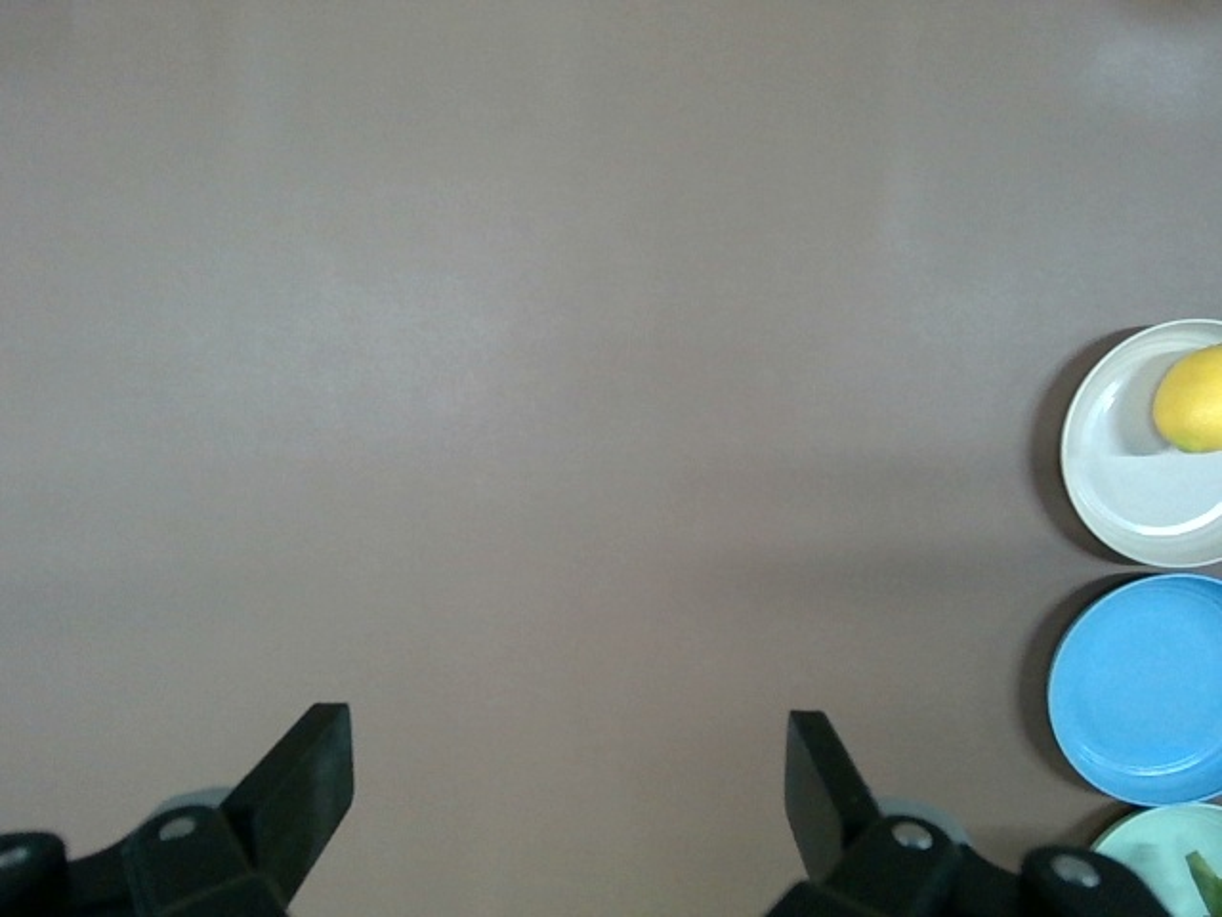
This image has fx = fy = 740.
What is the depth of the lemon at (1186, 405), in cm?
56.9
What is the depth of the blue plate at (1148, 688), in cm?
61.3
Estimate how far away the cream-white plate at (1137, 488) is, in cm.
58.3
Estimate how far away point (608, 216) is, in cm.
57.3
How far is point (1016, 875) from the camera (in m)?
0.104
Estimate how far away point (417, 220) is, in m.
0.573
